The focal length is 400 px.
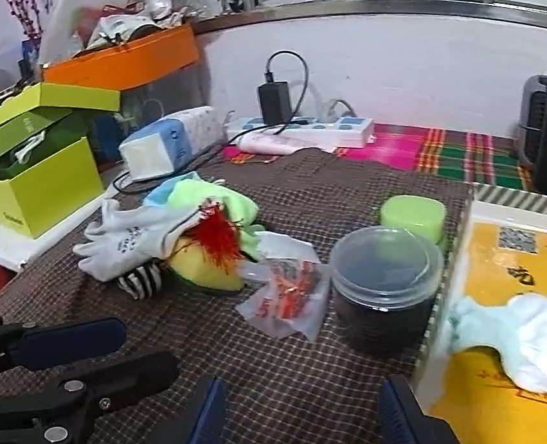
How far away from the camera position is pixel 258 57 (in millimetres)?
707

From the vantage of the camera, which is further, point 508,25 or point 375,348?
point 508,25

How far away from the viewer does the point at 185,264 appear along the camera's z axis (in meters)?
0.290

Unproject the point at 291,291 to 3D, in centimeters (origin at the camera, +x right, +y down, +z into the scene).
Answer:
(1.2, 4.8, 27.0)

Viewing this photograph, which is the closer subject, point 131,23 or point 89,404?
point 89,404

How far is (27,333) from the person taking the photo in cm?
14.5

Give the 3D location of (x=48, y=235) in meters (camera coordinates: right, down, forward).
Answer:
(-0.323, 0.008, 0.504)

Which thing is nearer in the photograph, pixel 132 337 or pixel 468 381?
pixel 468 381

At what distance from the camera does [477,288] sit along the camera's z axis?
0.267m

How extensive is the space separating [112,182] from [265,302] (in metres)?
0.469

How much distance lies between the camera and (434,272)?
216 mm

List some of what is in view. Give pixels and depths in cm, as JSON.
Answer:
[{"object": "green lidded tub", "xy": [413, 218], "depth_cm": 26.8}, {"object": "dark plastic jar", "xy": [384, 298], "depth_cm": 21.3}]

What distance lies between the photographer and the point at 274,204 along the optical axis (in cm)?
42.9

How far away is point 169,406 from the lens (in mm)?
230

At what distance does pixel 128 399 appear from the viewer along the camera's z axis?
0.421ft

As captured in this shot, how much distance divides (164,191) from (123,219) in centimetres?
5.6

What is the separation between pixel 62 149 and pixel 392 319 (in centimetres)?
52.8

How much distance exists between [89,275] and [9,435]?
0.322m
